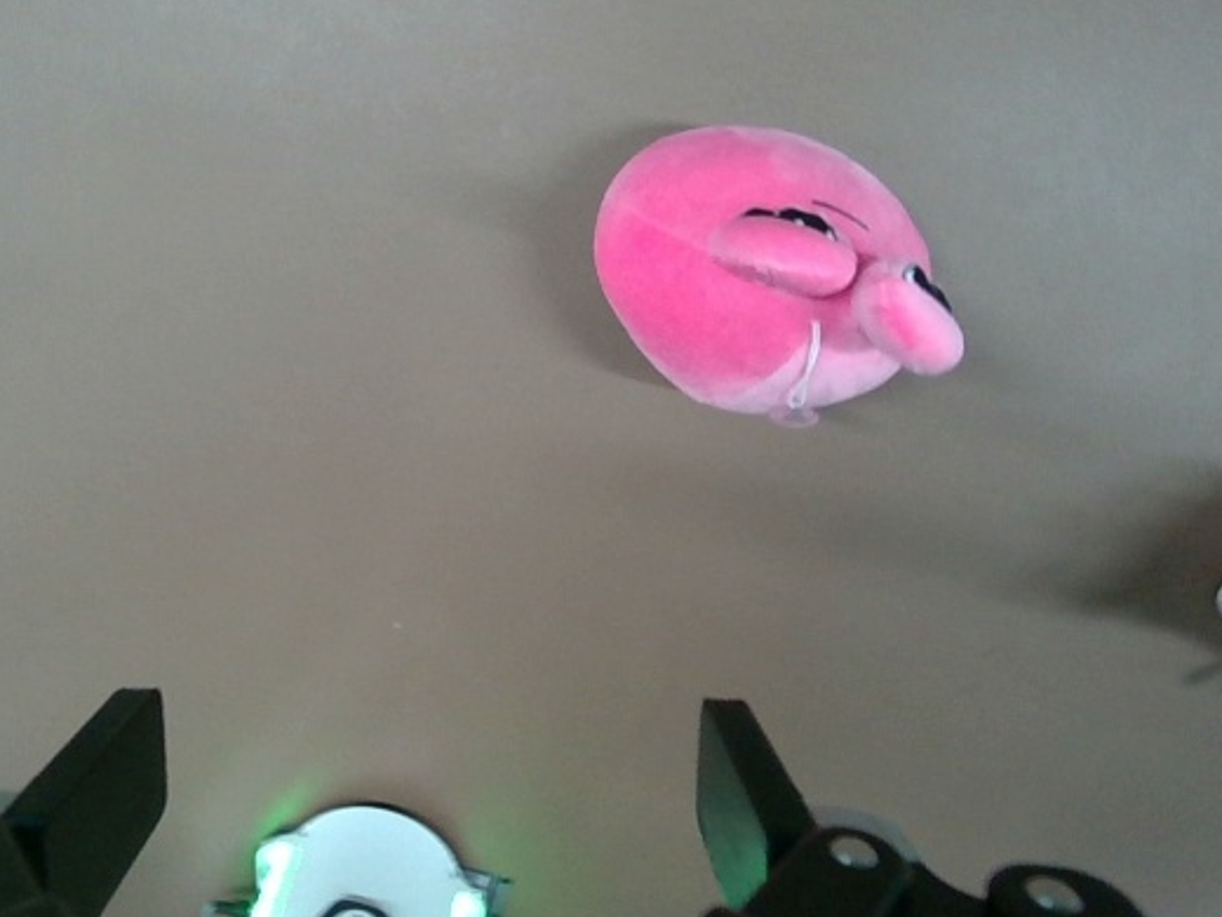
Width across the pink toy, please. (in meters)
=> 0.157m
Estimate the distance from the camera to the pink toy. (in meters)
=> 0.397m
